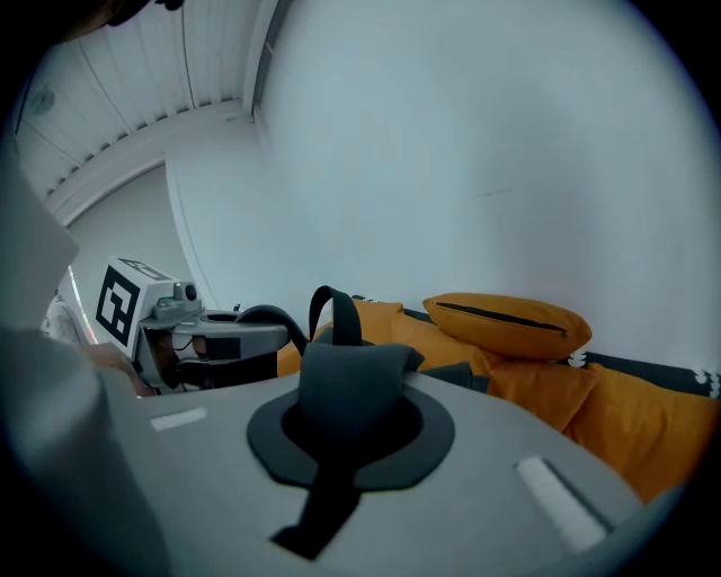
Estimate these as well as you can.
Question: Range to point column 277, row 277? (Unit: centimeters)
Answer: About 161.8cm

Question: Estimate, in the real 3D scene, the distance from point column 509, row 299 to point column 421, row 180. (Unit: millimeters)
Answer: About 381mm

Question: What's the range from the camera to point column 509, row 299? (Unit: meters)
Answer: About 0.300m

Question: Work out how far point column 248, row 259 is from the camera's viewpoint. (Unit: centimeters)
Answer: About 147.4cm

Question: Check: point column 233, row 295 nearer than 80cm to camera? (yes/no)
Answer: No

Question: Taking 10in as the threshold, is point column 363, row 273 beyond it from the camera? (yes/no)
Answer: Yes

